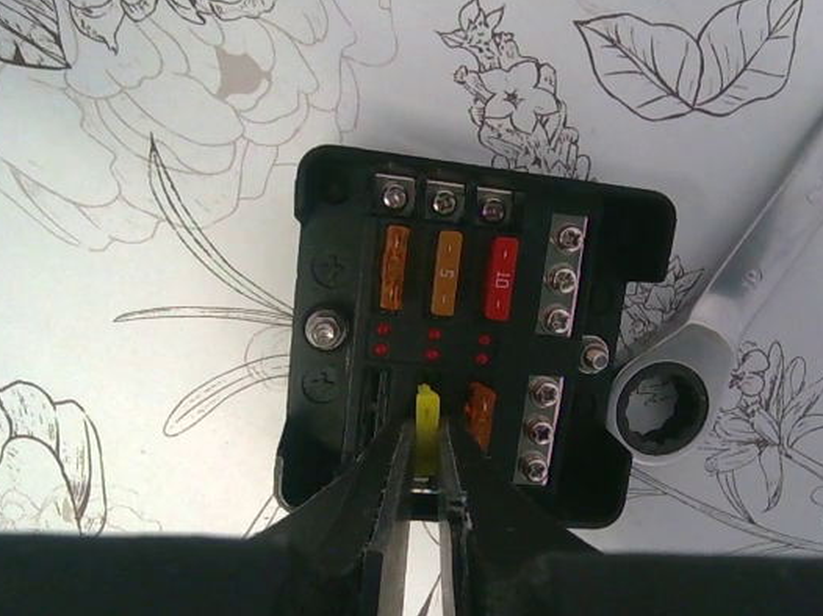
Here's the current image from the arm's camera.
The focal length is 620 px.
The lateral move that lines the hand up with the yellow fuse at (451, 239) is 10mm to the right.
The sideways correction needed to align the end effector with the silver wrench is 80mm to the right.
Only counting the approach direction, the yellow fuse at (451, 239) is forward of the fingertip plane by 34mm.
